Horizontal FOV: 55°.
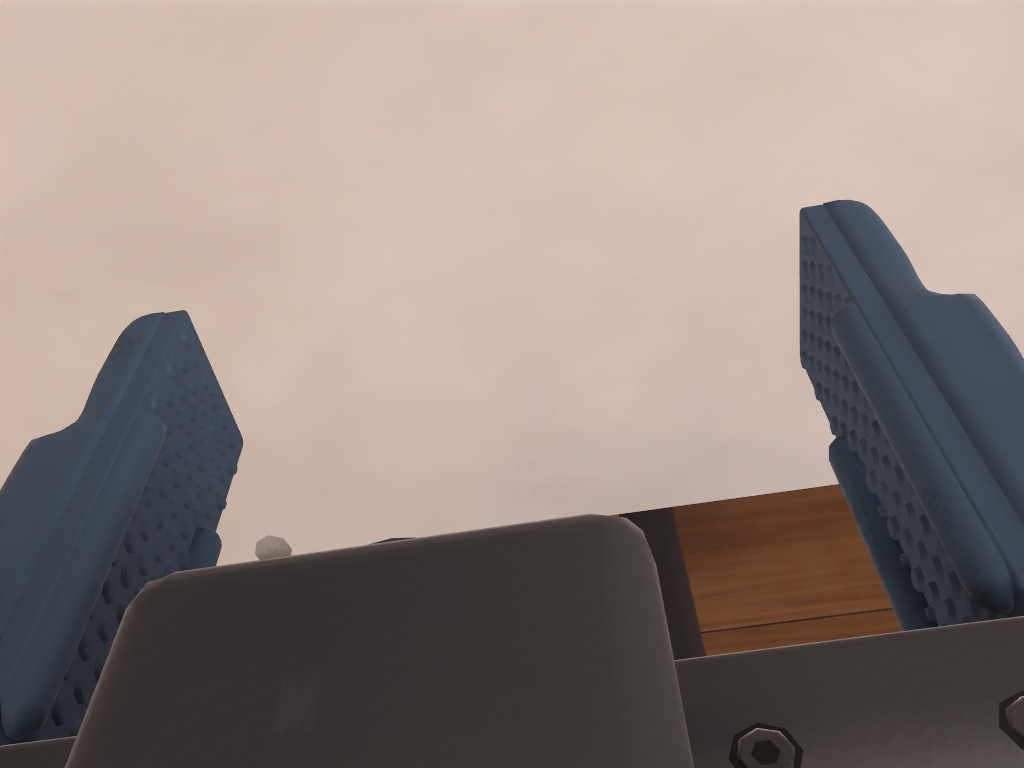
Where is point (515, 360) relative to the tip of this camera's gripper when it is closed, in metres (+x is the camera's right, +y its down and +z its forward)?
(0.003, 0.001, 0.162)

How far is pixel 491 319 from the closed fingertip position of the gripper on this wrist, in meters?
0.153

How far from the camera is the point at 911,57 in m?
0.264

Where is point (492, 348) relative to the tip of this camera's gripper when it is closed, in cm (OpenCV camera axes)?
(-0.4, -0.3, 15.9)

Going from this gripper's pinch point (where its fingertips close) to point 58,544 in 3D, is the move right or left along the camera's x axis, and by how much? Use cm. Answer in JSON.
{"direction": "left", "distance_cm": 5.0}

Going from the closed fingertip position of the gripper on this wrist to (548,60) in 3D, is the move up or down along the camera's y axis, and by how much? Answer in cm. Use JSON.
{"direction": "up", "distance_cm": 7.8}

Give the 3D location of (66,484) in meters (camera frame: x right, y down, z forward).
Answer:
(-0.055, 0.012, 0.120)

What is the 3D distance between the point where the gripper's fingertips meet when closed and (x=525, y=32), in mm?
130

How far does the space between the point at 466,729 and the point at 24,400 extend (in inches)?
12.65

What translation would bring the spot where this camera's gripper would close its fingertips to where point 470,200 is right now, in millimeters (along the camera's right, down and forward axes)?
(-10, -45, 127)

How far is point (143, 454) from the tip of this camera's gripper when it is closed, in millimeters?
58

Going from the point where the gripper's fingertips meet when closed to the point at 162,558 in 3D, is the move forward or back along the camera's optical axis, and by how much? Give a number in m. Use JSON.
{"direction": "back", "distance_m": 0.026}

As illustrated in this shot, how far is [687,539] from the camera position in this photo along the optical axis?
139.5 centimetres

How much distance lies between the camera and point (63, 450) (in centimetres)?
12.6

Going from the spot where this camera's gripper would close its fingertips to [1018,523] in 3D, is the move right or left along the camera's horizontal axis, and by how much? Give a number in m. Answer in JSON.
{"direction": "right", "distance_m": 0.049}

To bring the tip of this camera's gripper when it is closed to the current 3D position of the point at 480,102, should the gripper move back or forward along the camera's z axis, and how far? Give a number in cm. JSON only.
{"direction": "forward", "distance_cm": 11.0}

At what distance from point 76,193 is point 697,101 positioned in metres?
0.178

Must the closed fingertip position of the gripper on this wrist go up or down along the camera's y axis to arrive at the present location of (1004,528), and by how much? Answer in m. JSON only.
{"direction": "down", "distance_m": 0.022}

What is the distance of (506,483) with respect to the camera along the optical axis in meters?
0.352
